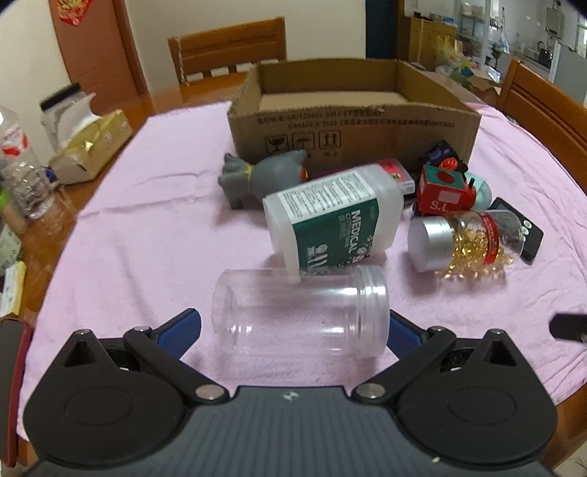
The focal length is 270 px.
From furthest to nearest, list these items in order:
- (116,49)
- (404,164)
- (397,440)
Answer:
1. (116,49)
2. (404,164)
3. (397,440)

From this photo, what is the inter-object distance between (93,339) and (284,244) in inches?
4.36

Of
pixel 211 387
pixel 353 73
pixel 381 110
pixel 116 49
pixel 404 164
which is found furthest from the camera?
pixel 116 49

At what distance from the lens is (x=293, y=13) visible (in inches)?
57.47

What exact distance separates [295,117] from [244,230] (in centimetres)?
10.8

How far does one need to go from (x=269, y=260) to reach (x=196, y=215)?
92 mm

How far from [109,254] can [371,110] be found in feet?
0.917

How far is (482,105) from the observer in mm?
400

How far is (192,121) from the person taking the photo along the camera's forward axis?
1.308 feet

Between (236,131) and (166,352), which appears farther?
(236,131)

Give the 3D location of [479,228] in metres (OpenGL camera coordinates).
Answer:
(0.134, 0.013, -0.159)

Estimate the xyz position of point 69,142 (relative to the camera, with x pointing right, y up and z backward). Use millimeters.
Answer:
(-340, 160, -297)

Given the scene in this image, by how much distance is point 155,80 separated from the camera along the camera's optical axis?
177.9cm

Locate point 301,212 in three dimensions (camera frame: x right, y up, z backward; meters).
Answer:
(0.007, 0.019, -0.153)

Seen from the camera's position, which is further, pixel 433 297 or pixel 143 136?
pixel 143 136

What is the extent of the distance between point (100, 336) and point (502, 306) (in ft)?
1.051

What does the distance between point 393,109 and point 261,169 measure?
0.428 feet

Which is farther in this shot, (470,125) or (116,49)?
(116,49)

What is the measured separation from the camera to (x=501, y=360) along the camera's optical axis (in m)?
0.068

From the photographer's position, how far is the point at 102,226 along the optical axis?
254mm

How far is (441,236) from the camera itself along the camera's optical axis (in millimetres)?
162

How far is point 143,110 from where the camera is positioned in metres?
0.501

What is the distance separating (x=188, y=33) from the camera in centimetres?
150.7
